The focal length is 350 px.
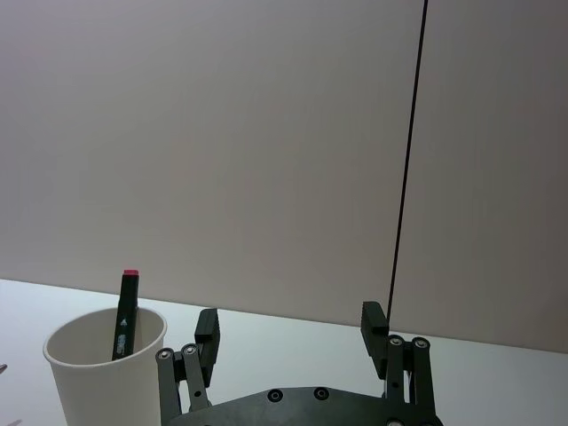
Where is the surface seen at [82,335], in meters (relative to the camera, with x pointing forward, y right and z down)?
(0.302, -0.173, 0.107)

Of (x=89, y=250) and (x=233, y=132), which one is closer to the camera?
(x=233, y=132)

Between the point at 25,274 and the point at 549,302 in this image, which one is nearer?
the point at 549,302

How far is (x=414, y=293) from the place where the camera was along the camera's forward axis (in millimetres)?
486

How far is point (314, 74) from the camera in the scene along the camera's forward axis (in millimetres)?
443

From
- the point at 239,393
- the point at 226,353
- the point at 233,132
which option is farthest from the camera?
the point at 233,132

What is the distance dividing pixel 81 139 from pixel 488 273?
1.992 feet

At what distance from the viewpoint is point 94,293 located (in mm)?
565

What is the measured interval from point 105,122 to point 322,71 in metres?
0.319

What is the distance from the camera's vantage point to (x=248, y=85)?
1.508 feet

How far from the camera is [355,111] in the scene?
1.458 ft

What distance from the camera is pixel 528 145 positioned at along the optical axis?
0.415 metres

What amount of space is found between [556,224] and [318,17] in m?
0.391

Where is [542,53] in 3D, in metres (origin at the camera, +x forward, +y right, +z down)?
(0.390, 0.294, -0.180)

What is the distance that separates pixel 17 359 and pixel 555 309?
67.4 centimetres

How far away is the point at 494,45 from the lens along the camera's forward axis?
39.8 centimetres

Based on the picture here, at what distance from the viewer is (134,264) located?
1.816ft

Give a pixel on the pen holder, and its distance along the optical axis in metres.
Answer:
(101, 368), 0.246 metres
